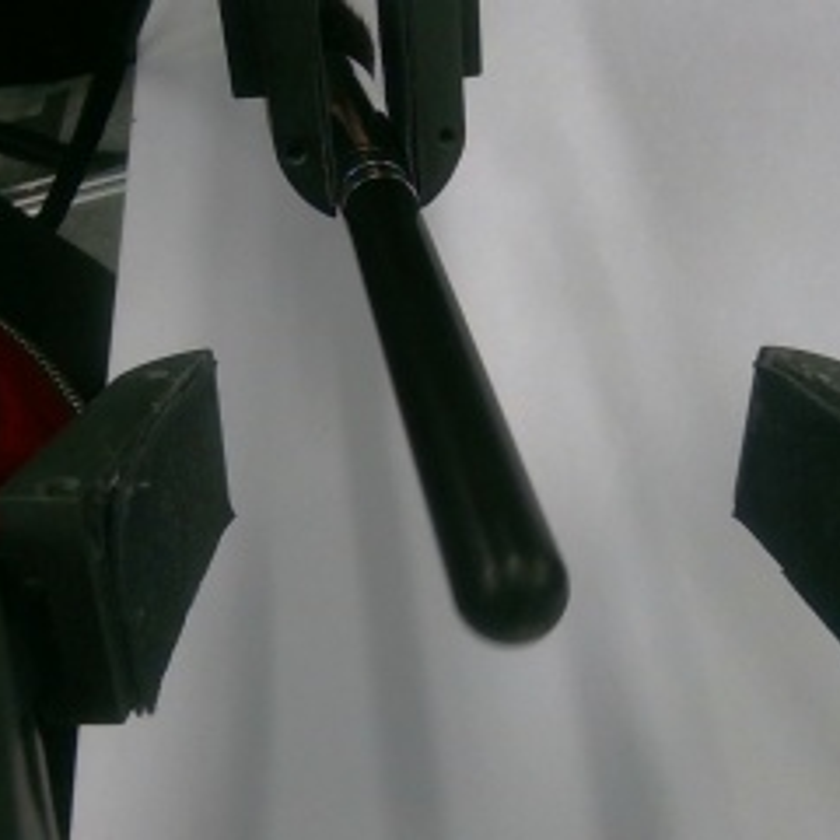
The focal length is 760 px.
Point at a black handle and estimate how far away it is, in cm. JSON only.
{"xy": [505, 568], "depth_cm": 7.1}
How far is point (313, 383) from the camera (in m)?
0.218
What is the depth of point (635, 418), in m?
0.193
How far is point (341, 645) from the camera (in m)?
0.181
